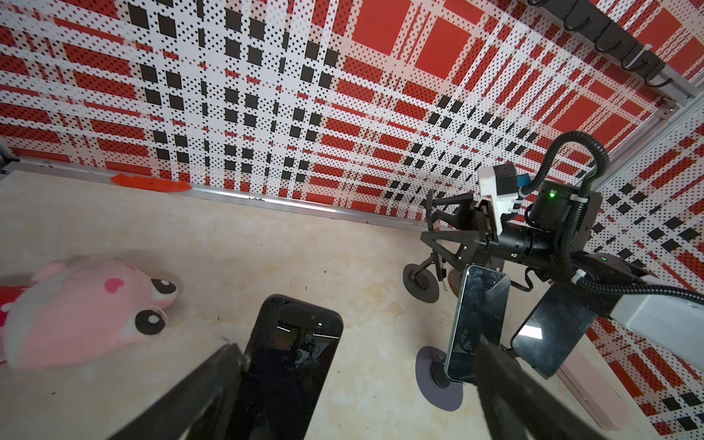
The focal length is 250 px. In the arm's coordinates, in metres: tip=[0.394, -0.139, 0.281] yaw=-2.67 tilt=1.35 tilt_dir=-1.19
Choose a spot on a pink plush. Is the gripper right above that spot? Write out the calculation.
Pink plush: at (83, 312)
Spot straight below the gripper: below the image
Offset right in the image: about -0.193 m
Offset up in the image: about 0.085 m
Image right, in the arm's axes = (cos(yaw), sin(yaw)) = (cos(-2.67), sin(-2.67)) = (-0.891, -0.454)
Image up, in the arm's axes = (-sin(yaw), cos(yaw)) = (0.454, -0.891)
Move = offset right * image right + offset up * image up = -0.193 * (-0.891, -0.454) + 0.085 * (0.454, -0.891) = (0.211, 0.012) m
New position = tip + move = (0.394, -0.139) + (0.211, 0.012) = (0.605, -0.127) m
Length of the move = sqrt(0.211^2 + 0.012^2) = 0.211 m
Lined up (within 0.02 m)? 0.211 >= 0.02, so no
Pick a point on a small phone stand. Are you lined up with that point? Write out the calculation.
Small phone stand: at (421, 283)
Spot straight below the gripper: below the image
Offset right in the image: about 0.240 m
Offset up in the image: about 0.265 m
Image right, in the arm's axes = (cos(yaw), sin(yaw)) = (cos(-2.67), sin(-2.67)) = (-0.891, -0.454)
Image up, in the arm's axes = (-sin(yaw), cos(yaw)) = (0.454, -0.891)
Move = offset right * image right + offset up * image up = 0.240 * (-0.891, -0.454) + 0.265 * (0.454, -0.891) = (-0.094, -0.345) m
New position = tip + move = (0.394, -0.139) + (-0.094, -0.345) = (0.300, -0.484) m
Length of the move = sqrt((-0.094)^2 + (-0.345)^2) = 0.358 m
Lined up (within 0.02 m)? 0.358 >= 0.02, so no
